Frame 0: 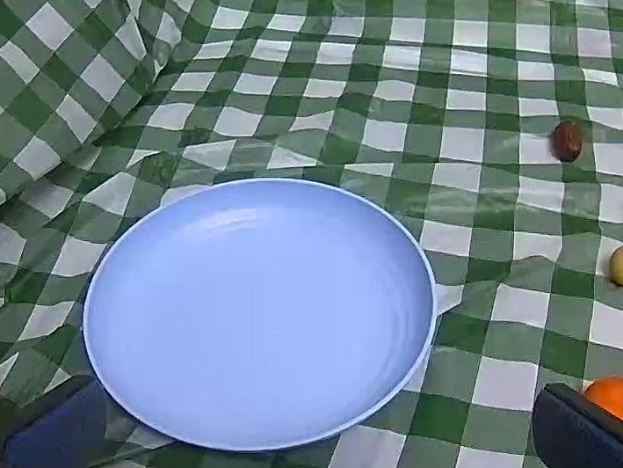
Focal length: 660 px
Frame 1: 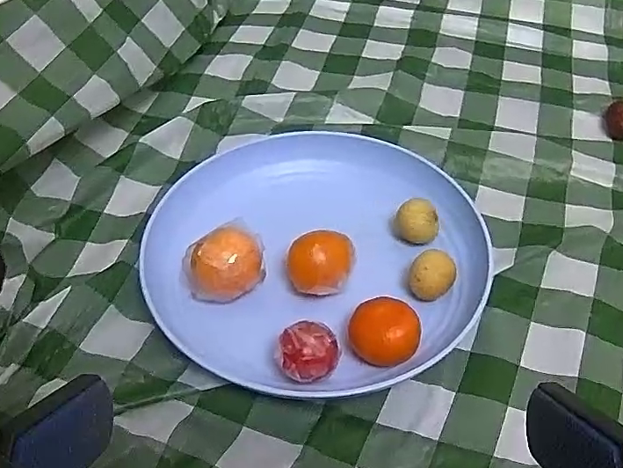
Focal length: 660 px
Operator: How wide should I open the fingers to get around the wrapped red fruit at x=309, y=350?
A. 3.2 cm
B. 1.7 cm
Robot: A
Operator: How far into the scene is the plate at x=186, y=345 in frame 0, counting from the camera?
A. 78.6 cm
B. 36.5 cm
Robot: B
